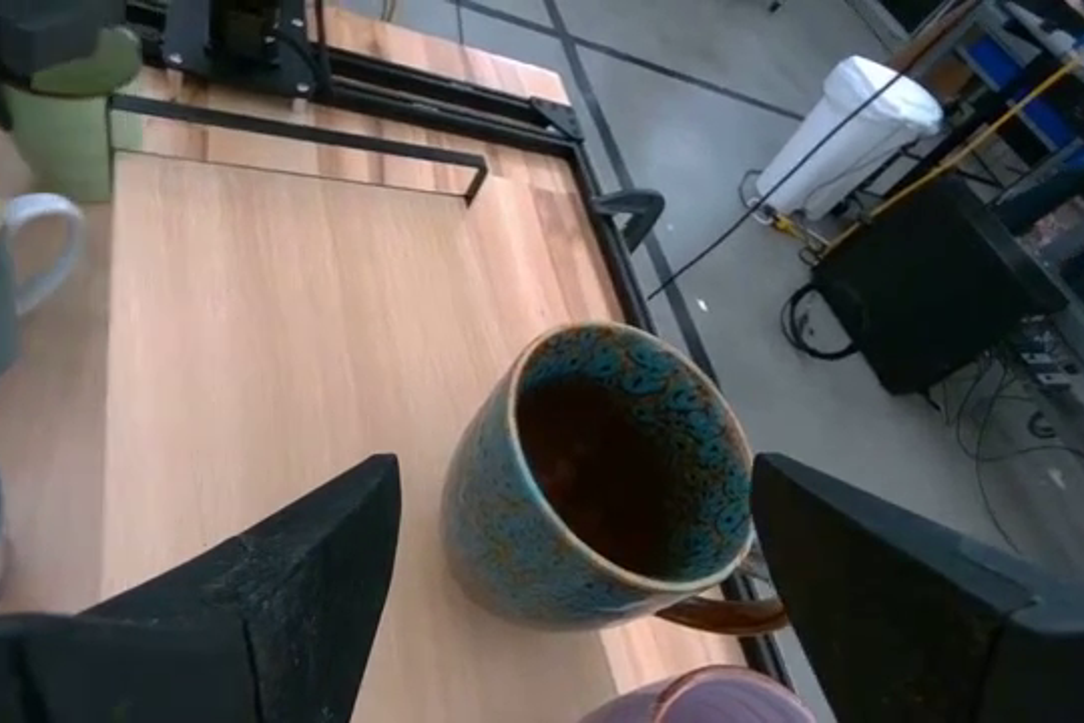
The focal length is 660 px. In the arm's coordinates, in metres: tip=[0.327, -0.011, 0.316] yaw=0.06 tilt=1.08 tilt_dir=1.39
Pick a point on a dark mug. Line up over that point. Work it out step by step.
Dark mug: at (597, 493)
Spot straight below the gripper: (350, 702)
Offset right in the image ≈ 0.087 m
Offset up in the image ≈ 0.086 m
Image right, in the arm's axes = (cos(yaw), sin(yaw)) = (cos(0.06), sin(0.06)) = (0.998, 0.060)
Image up, in the arm's axes = (-sin(yaw), cos(yaw)) = (-0.060, 0.998)
Move = offset right × image right + offset up × image up = 0.087 × (0.998, 0.060) + 0.086 × (-0.060, 0.998) = (0.082, 0.091) m
Target = tip + move = (0.327, -0.011) + (0.082, 0.091) = (0.409, 0.080) m
Length of the move = √(0.082² + 0.091²) = 0.122 m
Lined up already (within 0.02 m)? 0.122 ≥ 0.02, so no
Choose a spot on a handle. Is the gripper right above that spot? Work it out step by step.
Handle: at (31, 207)
Spot straight below the gripper: (350, 702)
Offset right in the image ≈ -0.203 m
Offset up in the image ≈ 0.228 m
Image right, in the arm's axes = (cos(yaw), sin(yaw)) = (cos(0.06), sin(0.06)) = (0.998, 0.060)
Image up, in the arm's axes = (-sin(yaw), cos(yaw)) = (-0.060, 0.998)
Move = offset right × image right + offset up × image up = -0.203 × (0.998, 0.060) + 0.228 × (-0.060, 0.998) = (-0.216, 0.215) m
Target = tip + move = (0.327, -0.011) + (-0.216, 0.215) = (0.111, 0.204) m
Length of the move = √((-0.216)² + 0.215²) = 0.305 m
Lined up (within 0.02 m)? 0.305 ≥ 0.02, so no
